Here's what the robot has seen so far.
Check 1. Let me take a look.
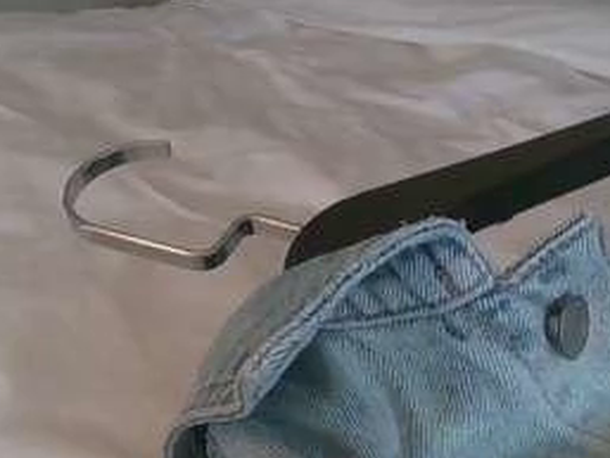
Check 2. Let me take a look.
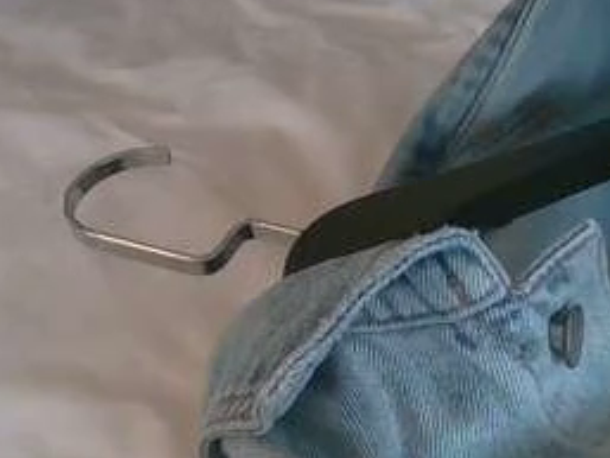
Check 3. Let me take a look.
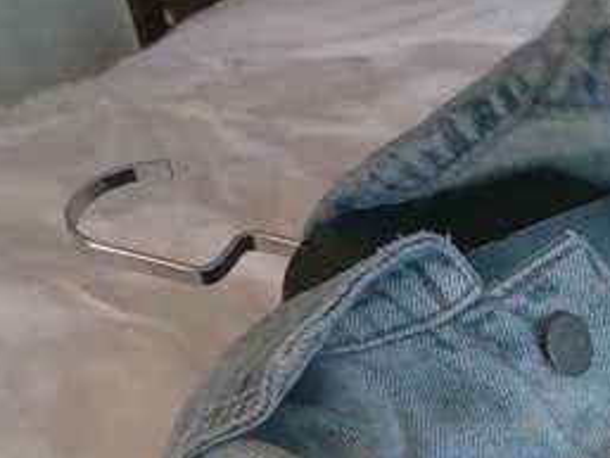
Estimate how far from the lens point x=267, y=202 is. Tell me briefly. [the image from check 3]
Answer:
About 828 mm.
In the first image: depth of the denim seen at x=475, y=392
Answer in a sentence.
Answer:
Its depth is about 242 mm.
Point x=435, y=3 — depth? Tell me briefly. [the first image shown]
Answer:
Around 1366 mm.
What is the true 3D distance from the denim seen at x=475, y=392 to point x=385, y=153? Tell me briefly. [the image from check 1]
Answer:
Around 617 mm.
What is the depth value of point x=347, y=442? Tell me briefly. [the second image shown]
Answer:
Depth: 228 mm.
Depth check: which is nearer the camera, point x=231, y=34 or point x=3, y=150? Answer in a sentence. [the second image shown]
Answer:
It looks like point x=3, y=150 is nearer.
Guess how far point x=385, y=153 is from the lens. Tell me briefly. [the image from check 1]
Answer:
Roughly 849 mm from the viewpoint.
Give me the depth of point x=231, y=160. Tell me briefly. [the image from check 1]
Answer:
About 845 mm.
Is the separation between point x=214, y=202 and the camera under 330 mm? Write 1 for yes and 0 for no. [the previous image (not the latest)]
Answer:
0
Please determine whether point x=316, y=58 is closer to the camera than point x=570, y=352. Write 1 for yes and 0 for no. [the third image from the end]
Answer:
0
